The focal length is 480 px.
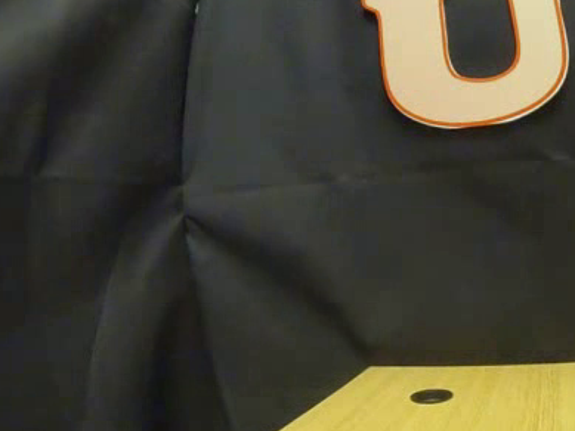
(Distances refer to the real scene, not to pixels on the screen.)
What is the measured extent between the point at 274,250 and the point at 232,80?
0.336 meters

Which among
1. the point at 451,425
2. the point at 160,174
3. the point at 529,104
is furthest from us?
the point at 160,174

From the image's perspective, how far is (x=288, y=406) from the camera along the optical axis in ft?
2.527

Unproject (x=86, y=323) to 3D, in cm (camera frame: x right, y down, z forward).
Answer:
(-27.1, 14.3, 56.5)

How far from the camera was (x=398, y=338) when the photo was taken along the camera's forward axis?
726mm

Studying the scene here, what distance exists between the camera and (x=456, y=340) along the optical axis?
2.217ft

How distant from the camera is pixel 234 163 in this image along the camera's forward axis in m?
0.779

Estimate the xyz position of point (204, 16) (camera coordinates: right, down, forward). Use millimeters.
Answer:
(-182, -414, 811)

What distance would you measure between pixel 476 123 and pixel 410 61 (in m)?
0.156

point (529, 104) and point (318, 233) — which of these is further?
point (318, 233)

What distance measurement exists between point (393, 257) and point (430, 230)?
0.077 m

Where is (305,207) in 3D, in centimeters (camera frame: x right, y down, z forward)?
(2.8, -1.5, 75.9)

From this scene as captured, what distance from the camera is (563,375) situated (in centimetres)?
54.3

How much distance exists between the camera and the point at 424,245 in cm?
68.9

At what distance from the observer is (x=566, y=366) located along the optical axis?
571 mm

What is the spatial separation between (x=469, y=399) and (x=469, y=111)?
0.462 meters

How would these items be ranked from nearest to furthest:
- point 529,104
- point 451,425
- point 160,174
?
point 451,425 < point 529,104 < point 160,174

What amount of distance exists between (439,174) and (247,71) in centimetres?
39.2

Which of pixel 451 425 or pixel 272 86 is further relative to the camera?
pixel 272 86

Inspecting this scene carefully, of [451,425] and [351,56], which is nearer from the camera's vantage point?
[451,425]

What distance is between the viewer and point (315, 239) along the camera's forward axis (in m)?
0.756

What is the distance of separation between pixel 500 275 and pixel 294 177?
36.8 cm

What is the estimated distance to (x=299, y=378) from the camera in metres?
0.767
